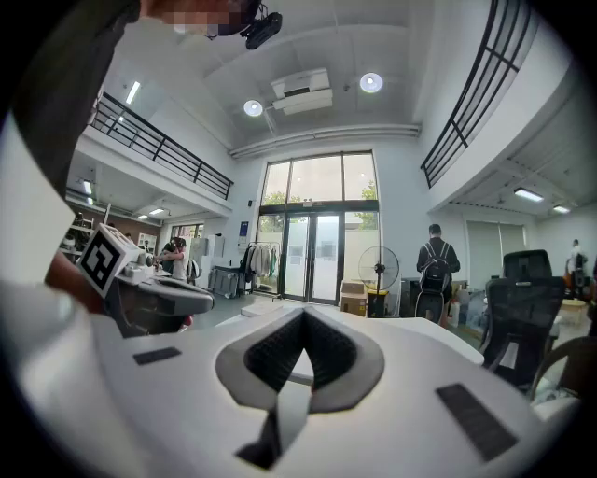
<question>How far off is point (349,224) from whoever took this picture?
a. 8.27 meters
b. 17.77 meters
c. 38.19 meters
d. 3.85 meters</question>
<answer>d. 3.85 meters</answer>
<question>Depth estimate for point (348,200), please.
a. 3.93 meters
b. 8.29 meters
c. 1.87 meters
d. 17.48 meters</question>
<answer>a. 3.93 meters</answer>
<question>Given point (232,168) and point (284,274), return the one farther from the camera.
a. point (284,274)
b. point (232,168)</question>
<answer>b. point (232,168)</answer>
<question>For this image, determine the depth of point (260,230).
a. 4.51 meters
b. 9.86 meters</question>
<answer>a. 4.51 meters</answer>
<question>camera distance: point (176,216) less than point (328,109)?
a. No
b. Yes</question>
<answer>a. No</answer>
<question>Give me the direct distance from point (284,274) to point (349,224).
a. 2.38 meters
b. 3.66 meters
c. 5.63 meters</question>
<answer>a. 2.38 meters</answer>
